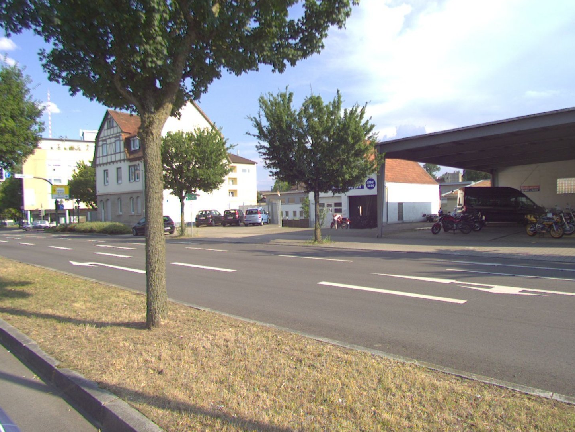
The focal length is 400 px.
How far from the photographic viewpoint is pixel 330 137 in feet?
62.6

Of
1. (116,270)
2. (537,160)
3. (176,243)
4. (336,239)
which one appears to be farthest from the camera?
(537,160)

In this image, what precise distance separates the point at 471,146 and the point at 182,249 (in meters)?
15.9

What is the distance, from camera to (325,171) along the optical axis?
1843 centimetres

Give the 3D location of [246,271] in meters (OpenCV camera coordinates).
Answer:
(-1.06, 1.40, 10.33)

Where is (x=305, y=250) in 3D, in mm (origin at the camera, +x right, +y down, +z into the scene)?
(750, 1395, 16470)

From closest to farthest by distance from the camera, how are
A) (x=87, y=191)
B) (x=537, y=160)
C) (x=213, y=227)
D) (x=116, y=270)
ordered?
(x=116, y=270), (x=537, y=160), (x=213, y=227), (x=87, y=191)

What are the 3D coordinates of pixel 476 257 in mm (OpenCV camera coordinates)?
(6216, 1324, 12821)

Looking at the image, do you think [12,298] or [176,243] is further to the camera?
[176,243]

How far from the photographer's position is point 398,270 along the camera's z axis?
10.1 m

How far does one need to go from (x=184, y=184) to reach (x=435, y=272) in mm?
22713

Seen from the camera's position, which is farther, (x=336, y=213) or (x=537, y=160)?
(x=336, y=213)

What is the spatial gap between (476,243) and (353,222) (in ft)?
68.4

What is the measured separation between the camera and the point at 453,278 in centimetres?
869

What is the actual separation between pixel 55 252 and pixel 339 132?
13.8m

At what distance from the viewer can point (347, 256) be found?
44.7 ft

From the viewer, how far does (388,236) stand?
21668 mm

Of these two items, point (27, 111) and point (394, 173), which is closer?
point (27, 111)

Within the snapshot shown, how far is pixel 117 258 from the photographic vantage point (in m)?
15.1

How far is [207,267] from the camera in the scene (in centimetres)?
1180

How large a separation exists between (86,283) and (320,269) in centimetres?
549

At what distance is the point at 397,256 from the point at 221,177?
16625mm

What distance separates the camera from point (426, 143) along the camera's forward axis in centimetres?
1869
